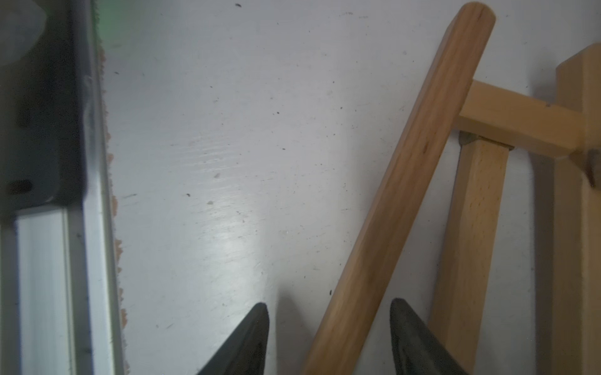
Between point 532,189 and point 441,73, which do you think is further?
point 532,189

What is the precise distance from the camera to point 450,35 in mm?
121

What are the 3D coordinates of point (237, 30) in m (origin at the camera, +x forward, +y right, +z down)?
(0.135, -0.044, -0.096)

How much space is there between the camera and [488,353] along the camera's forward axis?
0.12 metres

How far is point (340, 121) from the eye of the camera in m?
0.13

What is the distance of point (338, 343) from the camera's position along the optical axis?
96mm

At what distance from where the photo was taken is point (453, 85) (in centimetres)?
11.4

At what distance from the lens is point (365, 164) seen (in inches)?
5.07

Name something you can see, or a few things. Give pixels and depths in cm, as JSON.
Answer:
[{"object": "round-ended leg", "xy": [406, 182], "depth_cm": 10.6}, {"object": "paler cross bar", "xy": [517, 119], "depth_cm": 11.5}]

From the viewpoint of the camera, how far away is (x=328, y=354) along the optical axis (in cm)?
9.5

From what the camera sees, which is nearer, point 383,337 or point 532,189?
point 383,337

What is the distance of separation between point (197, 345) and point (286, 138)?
0.369 ft

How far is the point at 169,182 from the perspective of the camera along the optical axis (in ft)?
0.38

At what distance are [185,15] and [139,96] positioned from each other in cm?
5.8

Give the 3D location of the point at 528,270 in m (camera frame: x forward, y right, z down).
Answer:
(0.128, 0.136, 0.045)

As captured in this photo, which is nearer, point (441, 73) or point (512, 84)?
point (441, 73)

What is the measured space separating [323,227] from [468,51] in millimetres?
122

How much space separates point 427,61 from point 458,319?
0.15 m
